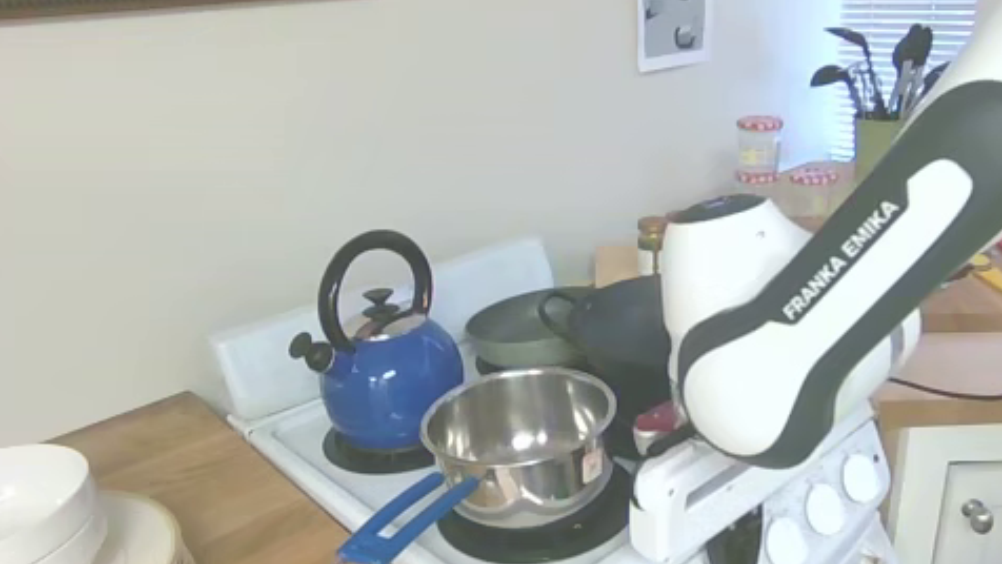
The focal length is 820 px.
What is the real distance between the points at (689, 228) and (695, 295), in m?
0.047
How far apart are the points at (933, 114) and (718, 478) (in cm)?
33.8
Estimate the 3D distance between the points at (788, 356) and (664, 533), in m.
0.216
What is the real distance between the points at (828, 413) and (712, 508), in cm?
20.8
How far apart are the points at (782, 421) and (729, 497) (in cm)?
20.5
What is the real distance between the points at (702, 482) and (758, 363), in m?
0.197
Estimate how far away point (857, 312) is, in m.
0.412
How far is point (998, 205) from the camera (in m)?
0.362
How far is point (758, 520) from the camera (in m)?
0.681
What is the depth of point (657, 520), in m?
0.593
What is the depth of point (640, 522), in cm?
60.5
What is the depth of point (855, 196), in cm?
40.2
